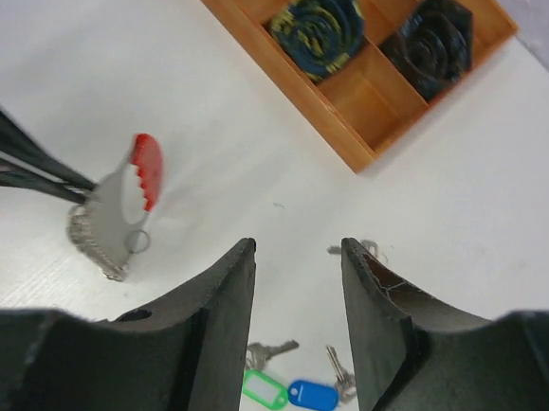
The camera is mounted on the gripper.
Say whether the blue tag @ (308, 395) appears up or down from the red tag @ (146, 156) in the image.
down
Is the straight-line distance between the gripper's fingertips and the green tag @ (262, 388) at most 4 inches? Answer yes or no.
no
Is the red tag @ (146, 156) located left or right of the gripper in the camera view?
left
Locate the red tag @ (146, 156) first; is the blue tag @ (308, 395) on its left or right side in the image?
right
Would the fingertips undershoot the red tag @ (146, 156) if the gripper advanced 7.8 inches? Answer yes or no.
no
